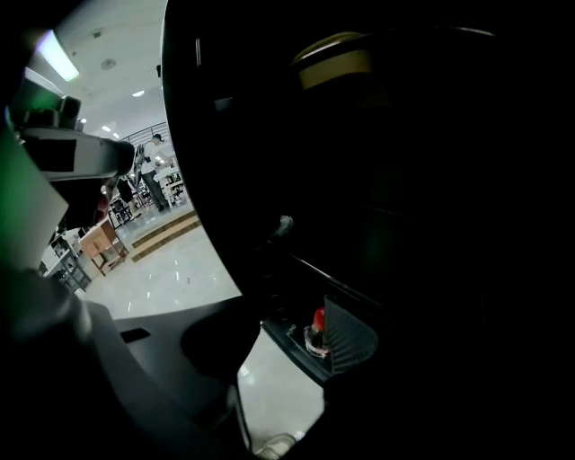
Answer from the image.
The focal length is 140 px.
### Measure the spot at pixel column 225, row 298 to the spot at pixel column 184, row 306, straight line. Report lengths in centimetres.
Approximately 38.0 cm.

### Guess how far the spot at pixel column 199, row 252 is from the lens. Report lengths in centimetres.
Approximately 142.8 cm.

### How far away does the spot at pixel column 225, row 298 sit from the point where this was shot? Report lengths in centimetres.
Approximately 89.1 cm.

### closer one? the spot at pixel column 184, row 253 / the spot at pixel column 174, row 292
The spot at pixel column 174, row 292.

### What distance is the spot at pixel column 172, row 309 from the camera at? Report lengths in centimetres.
Approximately 81.1 cm.

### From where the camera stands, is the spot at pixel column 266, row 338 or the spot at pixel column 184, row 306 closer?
The spot at pixel column 266, row 338.

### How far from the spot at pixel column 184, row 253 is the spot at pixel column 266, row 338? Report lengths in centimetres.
Approximately 148.5 cm.

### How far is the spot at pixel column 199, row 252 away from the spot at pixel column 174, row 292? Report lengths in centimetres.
Approximately 55.9 cm.

